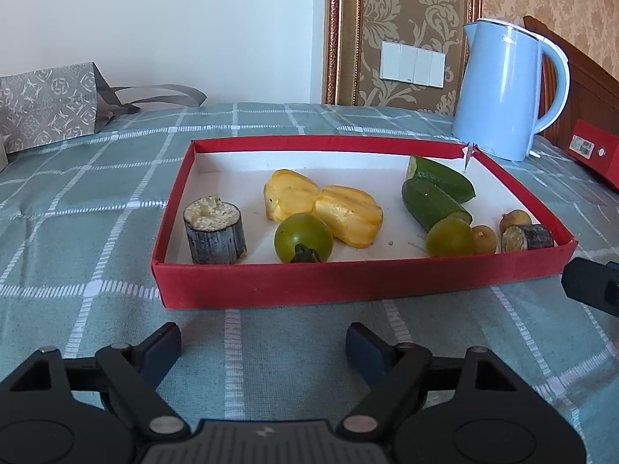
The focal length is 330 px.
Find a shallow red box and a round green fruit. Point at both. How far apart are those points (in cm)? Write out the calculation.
Shallow red box: at (356, 284), depth ≈ 17.0 cm
Round green fruit: at (303, 237), depth ≈ 18.5 cm
Offset in the image plane ≈ 3.7 cm
Depth offset = 18.5 − 17.0 = 1.5 cm
Total distance = √(offset in the image plane² + depth offset²) = √(3.7² + 1.5²) = 4.0 cm
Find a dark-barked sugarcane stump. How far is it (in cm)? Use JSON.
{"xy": [215, 232], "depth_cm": 18.6}
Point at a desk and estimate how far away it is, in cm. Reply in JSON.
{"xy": [47, 237], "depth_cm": 23.2}
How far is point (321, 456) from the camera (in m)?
0.051
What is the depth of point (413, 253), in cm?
21.8
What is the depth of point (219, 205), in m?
0.202
